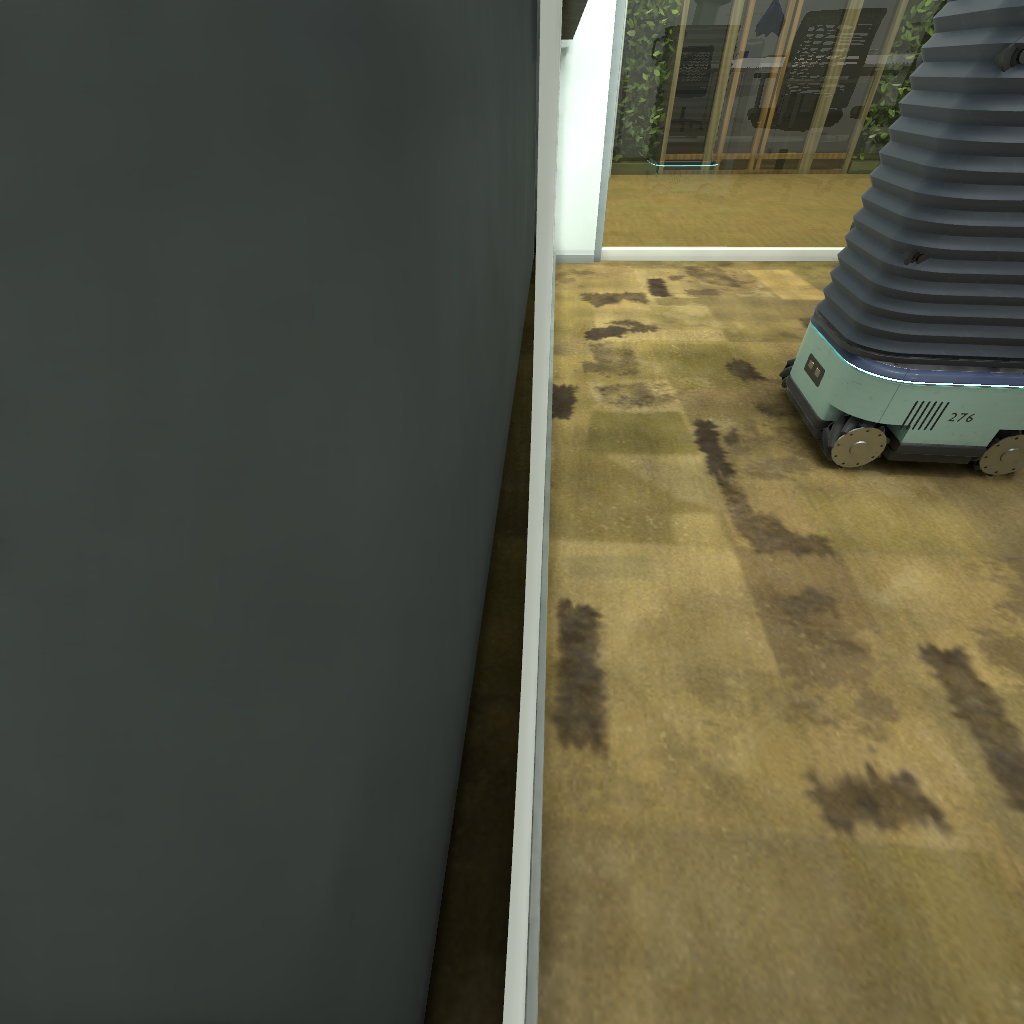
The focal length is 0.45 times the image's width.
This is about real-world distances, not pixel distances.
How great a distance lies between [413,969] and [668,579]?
667mm

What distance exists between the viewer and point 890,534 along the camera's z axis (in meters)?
0.984

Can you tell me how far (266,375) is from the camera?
17.5 cm

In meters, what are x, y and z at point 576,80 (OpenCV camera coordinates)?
(0.260, -1.742, 1.972)

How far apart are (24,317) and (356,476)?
169 millimetres

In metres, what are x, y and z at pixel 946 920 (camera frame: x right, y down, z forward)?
(0.480, 0.451, 0.539)

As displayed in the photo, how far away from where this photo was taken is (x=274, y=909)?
7.62 inches

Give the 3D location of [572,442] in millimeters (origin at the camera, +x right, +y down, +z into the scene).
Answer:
(154, -177, 1247)

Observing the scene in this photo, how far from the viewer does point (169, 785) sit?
0.135 metres

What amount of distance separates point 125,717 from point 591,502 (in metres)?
0.992

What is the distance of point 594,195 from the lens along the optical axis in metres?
2.229

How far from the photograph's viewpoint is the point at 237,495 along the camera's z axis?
16.1 centimetres

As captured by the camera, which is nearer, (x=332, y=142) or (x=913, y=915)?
(x=332, y=142)

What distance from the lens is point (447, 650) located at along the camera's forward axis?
54.0 centimetres

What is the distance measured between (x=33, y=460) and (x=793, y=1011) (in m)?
0.746

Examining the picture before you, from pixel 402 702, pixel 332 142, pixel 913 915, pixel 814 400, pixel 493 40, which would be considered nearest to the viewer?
pixel 332 142

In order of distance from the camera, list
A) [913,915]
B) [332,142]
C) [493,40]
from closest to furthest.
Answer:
[332,142] → [913,915] → [493,40]

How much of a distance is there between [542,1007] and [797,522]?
0.904 m

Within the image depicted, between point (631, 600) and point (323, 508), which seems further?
point (631, 600)

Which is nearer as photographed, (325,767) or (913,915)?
(325,767)

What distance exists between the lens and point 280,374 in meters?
0.184

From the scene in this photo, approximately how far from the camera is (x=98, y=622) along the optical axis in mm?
112

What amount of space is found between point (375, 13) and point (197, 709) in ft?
1.147
